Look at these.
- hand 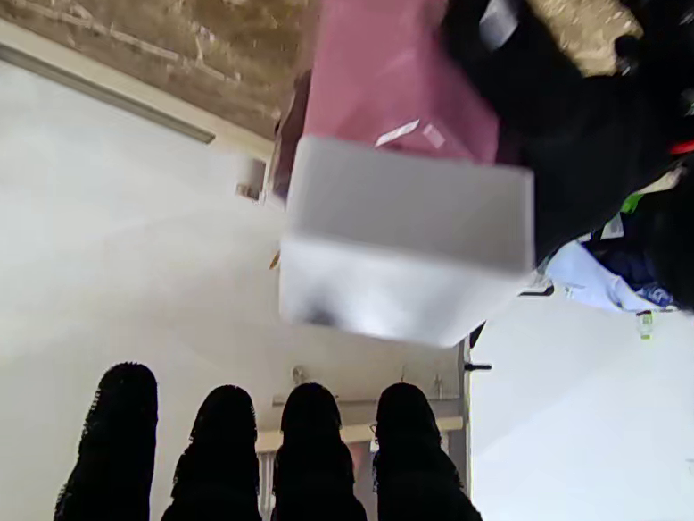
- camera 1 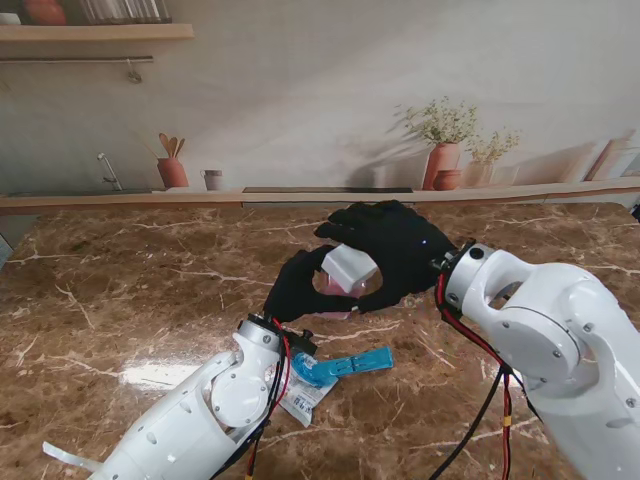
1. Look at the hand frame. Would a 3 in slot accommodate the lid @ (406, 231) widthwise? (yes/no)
yes
